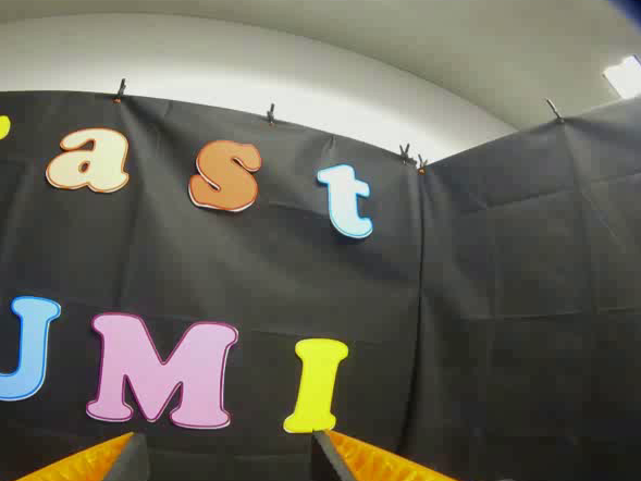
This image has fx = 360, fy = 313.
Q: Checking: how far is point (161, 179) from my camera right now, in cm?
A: 89.1 centimetres.
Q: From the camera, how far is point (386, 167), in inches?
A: 51.5 inches.
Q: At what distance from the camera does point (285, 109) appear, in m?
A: 1.299 metres.
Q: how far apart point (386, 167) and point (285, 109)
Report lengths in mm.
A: 453 millimetres.
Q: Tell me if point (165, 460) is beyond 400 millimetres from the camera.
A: Yep.
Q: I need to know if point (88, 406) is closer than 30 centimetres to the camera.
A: Nope.
